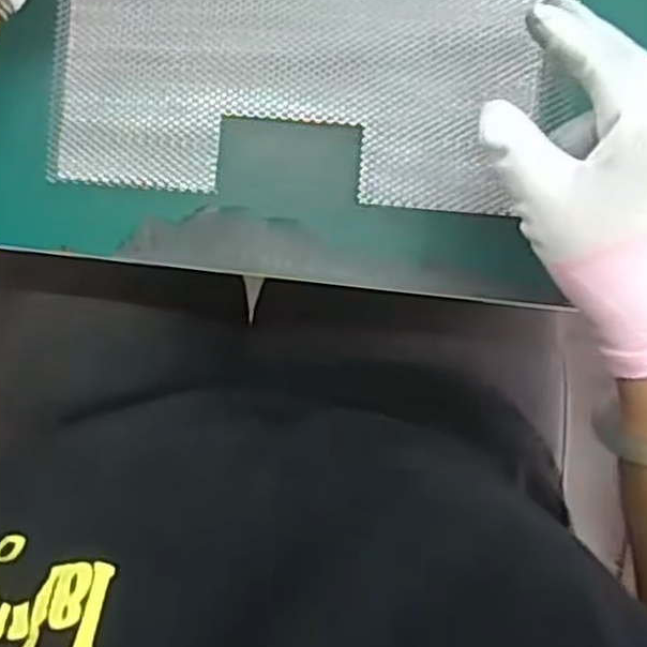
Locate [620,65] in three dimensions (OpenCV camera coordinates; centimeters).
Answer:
(12.2, -11.1, 37.6)

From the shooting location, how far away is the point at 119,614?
248 mm

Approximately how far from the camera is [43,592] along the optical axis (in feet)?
0.82

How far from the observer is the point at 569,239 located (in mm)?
376

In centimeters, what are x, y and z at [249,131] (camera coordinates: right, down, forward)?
(-4.1, -10.4, 44.3)

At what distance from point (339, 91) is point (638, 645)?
0.916ft

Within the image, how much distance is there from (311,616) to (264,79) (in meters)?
0.28

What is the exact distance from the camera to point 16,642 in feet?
0.78

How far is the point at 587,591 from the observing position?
314 millimetres

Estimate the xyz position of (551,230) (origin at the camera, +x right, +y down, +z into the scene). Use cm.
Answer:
(9.3, -4.1, 37.9)

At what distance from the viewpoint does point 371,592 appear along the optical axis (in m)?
0.29

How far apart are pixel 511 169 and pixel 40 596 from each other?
26.3cm

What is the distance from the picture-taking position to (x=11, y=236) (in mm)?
425

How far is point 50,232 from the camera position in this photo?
0.43m

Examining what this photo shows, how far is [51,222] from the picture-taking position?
43.2 cm
